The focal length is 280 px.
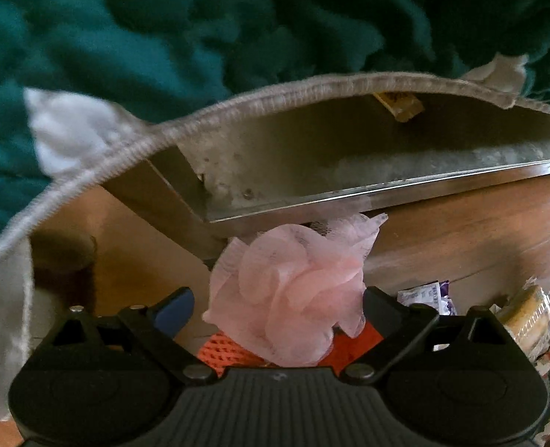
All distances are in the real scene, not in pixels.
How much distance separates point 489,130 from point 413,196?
4.22 inches

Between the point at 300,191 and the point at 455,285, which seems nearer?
the point at 300,191

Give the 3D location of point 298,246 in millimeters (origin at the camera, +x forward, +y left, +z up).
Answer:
(162, -14, -14)

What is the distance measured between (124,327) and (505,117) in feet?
1.083

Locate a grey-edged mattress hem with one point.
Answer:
(282, 92)

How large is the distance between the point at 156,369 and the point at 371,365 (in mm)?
54

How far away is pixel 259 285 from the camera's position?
0.152 meters

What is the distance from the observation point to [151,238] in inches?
11.99

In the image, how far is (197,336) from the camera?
26.4 centimetres

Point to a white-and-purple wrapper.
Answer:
[428, 295]

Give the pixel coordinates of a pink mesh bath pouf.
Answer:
(293, 292)

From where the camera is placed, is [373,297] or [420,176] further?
[420,176]

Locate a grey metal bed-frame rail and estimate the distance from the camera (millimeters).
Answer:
(356, 184), 180 millimeters

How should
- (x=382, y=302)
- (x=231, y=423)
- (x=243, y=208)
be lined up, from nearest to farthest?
(x=231, y=423) → (x=382, y=302) → (x=243, y=208)

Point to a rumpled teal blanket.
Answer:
(134, 44)

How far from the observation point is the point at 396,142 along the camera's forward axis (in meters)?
0.188

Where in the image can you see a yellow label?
(529, 314)

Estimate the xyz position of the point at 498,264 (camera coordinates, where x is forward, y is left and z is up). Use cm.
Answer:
(24.9, -26.8, -5.0)

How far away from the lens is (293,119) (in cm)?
19.6

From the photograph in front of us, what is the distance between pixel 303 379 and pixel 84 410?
0.051 m

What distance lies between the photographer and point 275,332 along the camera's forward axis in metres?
0.142

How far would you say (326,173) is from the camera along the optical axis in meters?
0.183

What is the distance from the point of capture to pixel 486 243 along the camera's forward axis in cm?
26.0
